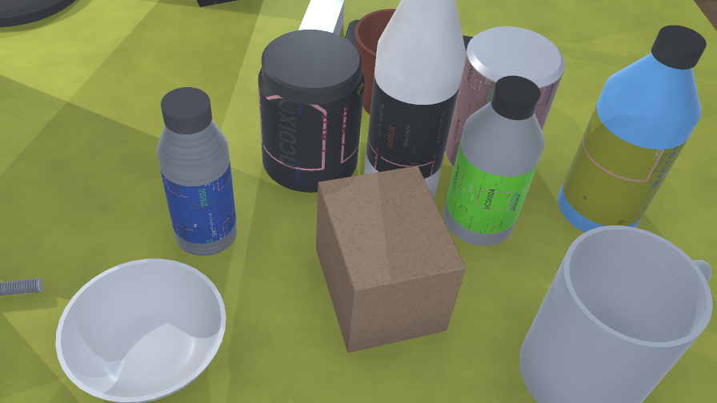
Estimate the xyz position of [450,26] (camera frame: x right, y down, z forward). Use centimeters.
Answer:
(5.8, -11.0, 43.3)

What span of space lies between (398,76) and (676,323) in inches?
9.04

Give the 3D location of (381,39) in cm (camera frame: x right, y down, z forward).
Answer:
(1.5, -10.8, 45.8)

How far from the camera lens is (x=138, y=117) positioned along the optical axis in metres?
0.601

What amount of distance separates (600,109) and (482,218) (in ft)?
0.373

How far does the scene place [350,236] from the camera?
43.3 cm

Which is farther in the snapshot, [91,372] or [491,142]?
[491,142]

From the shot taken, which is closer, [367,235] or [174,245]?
[367,235]

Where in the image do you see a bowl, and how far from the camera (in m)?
[141, 330], 0.460 m

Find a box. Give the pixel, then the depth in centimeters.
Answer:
(386, 257), 42.4 centimeters

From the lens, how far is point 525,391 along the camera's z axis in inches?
17.86

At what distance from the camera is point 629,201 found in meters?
0.511

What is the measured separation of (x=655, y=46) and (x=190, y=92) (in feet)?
0.988

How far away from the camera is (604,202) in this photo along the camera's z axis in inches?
20.41

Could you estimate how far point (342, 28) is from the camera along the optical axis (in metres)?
0.709

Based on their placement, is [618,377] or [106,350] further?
[106,350]

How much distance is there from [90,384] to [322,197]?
182mm

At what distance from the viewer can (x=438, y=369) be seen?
18.10 inches

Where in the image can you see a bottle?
(634, 134)

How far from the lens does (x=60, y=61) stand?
2.115ft
